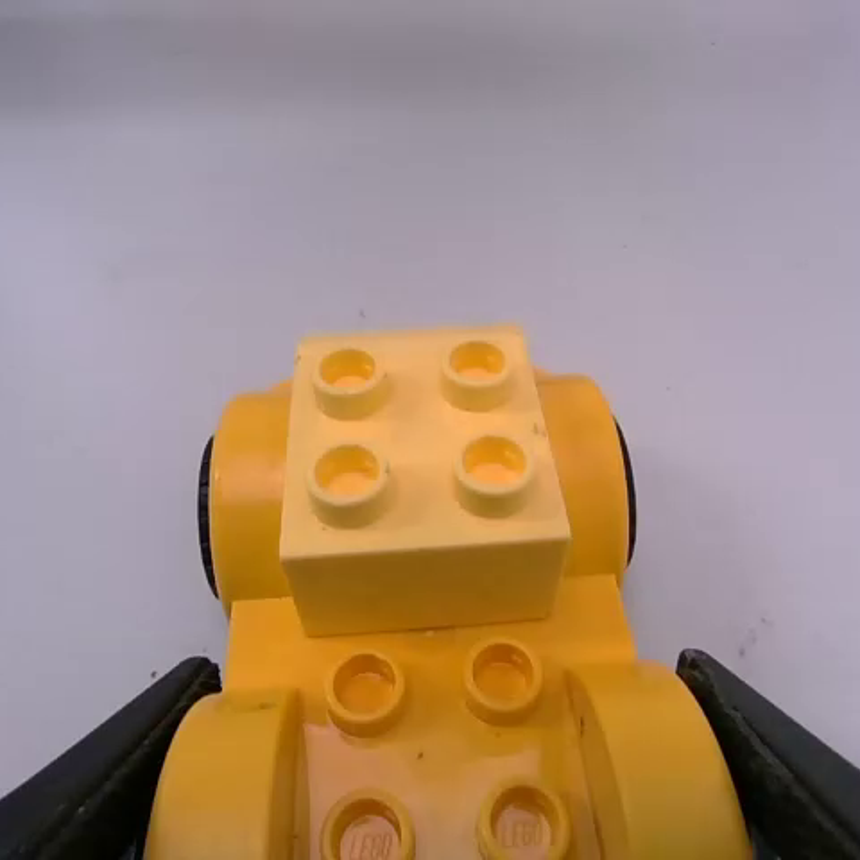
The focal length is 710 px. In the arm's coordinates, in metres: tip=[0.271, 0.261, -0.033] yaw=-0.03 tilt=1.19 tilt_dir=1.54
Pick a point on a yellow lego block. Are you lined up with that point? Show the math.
Yellow lego block: at (427, 520)
Where the gripper would land if it went straight down: (444, 696)
Gap right in the picture ≈ -0.002 m
Gap up in the picture ≈ 0.007 m
Picture right, in the arm's axes = (cos(yaw), sin(yaw)) = (cos(-0.03), sin(-0.03)) = (1.000, -0.030)
Picture up, in the arm's axes = (-sin(yaw), cos(yaw)) = (0.030, 1.000)
Move = gap right × picture right + gap up × picture up = -0.002 × (1.000, -0.030) + 0.007 × (0.030, 1.000) = (-0.002, 0.007) m
New position = tip + move = (0.271, 0.261) + (-0.002, 0.007) = (0.269, 0.268) m
Length of the move = √((-0.002)² + 0.007²) = 0.007 m
Lined up (within 0.02 m)? 0.007 < 0.02, so yes
